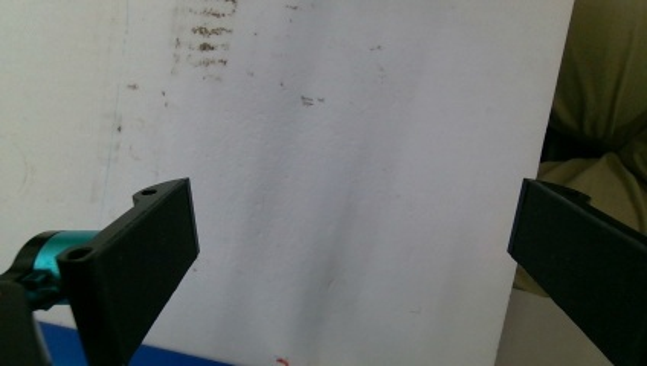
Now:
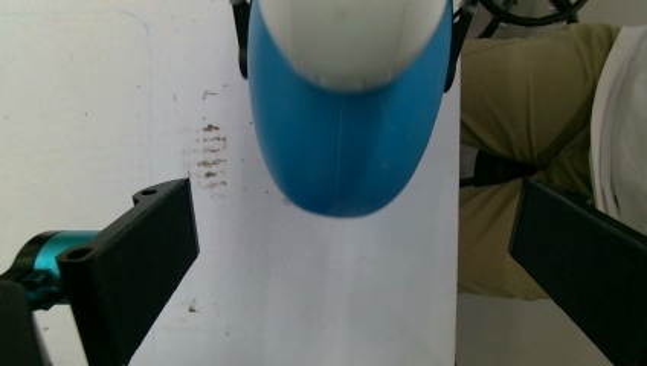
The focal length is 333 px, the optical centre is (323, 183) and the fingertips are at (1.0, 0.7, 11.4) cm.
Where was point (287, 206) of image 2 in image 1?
[306, 108]
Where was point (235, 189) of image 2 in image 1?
[238, 73]
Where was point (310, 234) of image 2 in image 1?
[331, 151]
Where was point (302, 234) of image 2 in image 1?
[320, 149]
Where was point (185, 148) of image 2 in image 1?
[178, 6]
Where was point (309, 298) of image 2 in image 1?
[313, 239]
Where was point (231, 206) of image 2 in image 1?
[227, 96]
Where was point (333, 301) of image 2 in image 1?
[346, 249]
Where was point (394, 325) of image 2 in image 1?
[423, 296]
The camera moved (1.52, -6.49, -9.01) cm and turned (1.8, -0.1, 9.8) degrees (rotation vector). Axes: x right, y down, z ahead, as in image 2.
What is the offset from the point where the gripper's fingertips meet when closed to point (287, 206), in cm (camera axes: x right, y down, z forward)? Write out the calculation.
In image 1: (306, 108)
Lens distortion: small
Corrected for the turn = (306, 108) rotated by (-1.8, 0.1, -9.8) degrees = (295, 123)
Parallax in y = 123 − 206 = -83 px
Pixels from centre = 123 − 183 = -60 px
Depth = (focal length × move down − pixels from centre × move ahead) ÷ parallax = (333 × (-6.49) − (-60) × (-9.01)) ÷ (-83) = (-2161.17 − 540.6) ÷ (-83) = -2701.77 ÷ (-83) = 32.6 cm
Right of the camera = (x − centre x) × depth ÷ focal length = (287 − 323) × 32.6 ÷ 333 = -3.5 cm
Down from the camera = (y − centre y) × depth ÷ focal length = (206 − 183) × 32.6 ÷ 333 = 2.3 cm
Offset = (right, down, depth) − fingertips = (-3.5, 2.3, 32.6) − (1.0, 0.7, 11.4) = (-4.5, 1.6, 21.2) cm
Between the fingers? no
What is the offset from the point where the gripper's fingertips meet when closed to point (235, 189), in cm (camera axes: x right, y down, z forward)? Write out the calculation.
In image 1: (238, 73)
Lens distortion: small
Corrected for the turn = (238, 73) rotated by (-1.8, 0.1, -9.8) degrees = (223, 100)
Parallax in y = 100 − 189 = -89 px
Pixels from centre = 100 − 183 = -83 px
Depth = (focal length × move down − pixels from centre × move ahead) ÷ parallax = (333 × (-6.49) − (-83) × (-9.01)) ÷ (-89) = (-2161.17 − 747.83) ÷ (-89) = -2909 ÷ (-89) = 32.7 cm
Right of the camera = (x − centre x) × depth ÷ focal length = (235 − 323) × 32.7 ÷ 333 = -8.6 cm
Down from the camera = (y − centre y) × depth ÷ focal length = (189 − 183) × 32.7 ÷ 333 = 0.6 cm
Offset = (right, down, depth) − fingertips = (-8.6, 0.6, 32.7) − (1.0, 0.7, 11.4) = (-9.6, -0.1, 21.3) cm
Between the fingers? no
